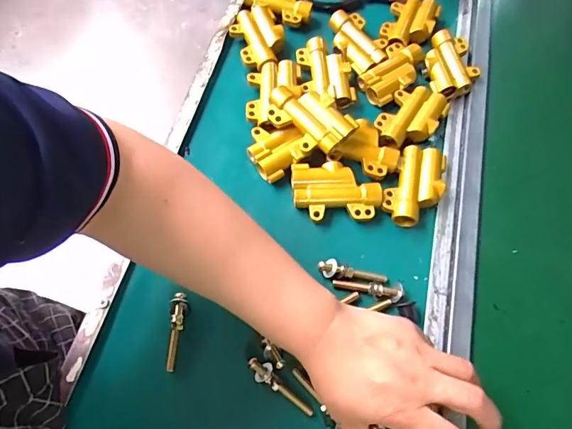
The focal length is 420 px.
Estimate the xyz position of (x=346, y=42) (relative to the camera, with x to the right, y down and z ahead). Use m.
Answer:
(0.070, -0.198, 0.489)

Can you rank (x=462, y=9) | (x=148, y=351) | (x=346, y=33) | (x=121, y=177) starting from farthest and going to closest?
1. (x=462, y=9)
2. (x=346, y=33)
3. (x=148, y=351)
4. (x=121, y=177)

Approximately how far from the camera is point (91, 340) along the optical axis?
35.0 centimetres

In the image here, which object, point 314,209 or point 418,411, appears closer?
point 418,411

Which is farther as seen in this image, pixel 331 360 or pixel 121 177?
pixel 331 360

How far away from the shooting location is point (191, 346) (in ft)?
1.154

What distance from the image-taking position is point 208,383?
34.6 centimetres

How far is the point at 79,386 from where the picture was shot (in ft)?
1.085

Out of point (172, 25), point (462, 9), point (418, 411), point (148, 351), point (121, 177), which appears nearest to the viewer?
point (121, 177)

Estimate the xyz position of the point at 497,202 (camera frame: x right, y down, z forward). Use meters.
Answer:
(0.217, -0.013, 0.435)

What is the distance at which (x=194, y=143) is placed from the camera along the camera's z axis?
43.2 cm

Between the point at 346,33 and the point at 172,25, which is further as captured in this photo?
the point at 172,25

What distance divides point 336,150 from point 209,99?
15.3cm

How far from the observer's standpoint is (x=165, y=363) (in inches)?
13.61

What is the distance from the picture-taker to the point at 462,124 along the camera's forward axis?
1.555 ft

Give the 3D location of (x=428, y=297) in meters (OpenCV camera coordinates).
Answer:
(0.129, 0.076, 0.384)

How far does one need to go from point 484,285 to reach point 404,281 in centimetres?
7.4

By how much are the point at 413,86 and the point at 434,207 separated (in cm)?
14.5

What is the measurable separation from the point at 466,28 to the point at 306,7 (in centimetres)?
20.9

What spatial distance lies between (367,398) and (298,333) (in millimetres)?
66

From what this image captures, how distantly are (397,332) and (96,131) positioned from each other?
243 millimetres

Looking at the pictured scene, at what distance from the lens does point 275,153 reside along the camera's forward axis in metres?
0.422

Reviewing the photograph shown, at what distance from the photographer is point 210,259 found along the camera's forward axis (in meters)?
0.281
